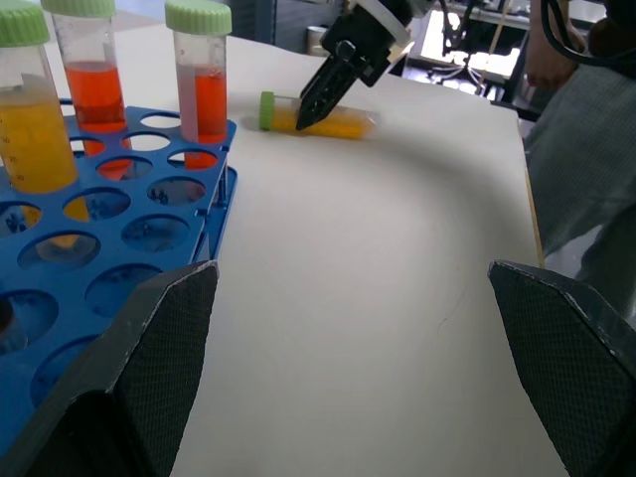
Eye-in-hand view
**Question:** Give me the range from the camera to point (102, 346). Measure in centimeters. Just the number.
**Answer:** 6.1

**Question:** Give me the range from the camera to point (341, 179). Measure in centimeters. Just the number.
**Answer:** 33.0

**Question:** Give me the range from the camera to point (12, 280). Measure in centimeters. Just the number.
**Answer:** 14.2

